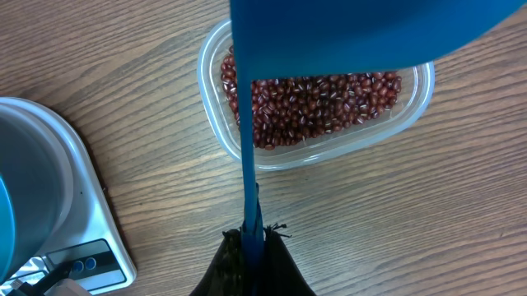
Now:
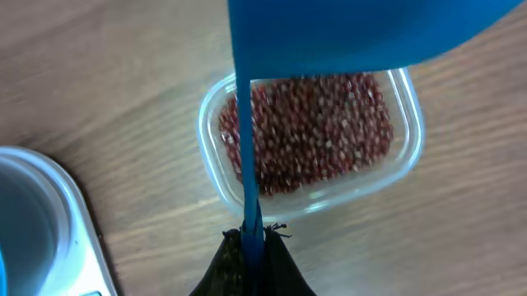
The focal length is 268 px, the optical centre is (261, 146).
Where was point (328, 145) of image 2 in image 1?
[333, 97]
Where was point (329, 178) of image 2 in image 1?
[333, 130]
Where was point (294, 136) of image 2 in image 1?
[298, 86]
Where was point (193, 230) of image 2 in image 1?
[196, 185]
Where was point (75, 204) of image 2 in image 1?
[79, 157]
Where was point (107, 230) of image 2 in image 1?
[111, 183]
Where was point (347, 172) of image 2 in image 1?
[351, 125]
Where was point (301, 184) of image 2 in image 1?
[304, 137]
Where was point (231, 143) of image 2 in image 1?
[233, 93]
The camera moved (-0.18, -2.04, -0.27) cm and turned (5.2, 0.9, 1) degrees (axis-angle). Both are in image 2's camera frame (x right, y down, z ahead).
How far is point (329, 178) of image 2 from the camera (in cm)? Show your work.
Match in image 1: (333, 130)
Lens distortion: small
Without the rotation = (333, 130) rotated by (-5.2, -0.9, -1) degrees = (328, 153)
Parallax in y = 153 - 178 = -25 px
Pixels from centre = 153 - 146 = 7 px
Depth = (focal length × move down - pixels from centre × move ahead) / parallax = (268 × (-2.04) - 7 × (-0.27)) / (-25) = (-546.72 - (-1.89)) / (-25) = -544.83 / (-25) = 21.8 cm
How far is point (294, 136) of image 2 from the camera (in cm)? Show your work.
Match in image 1: (298, 86)
Lens distortion: small
Without the rotation = (298, 86) rotated by (-5.2, -0.9, -1) degrees = (292, 111)
Parallax in y = 111 - 136 = -25 px
Pixels from centre = 111 - 146 = -35 px
Depth = (focal length × move down - pixels from centre × move ahead) / parallax = (268 × (-2.04) - (-35) × (-0.27)) / (-25) = (-546.72 - 9.45) / (-25) = -556.17 / (-25) = 22.2 cm
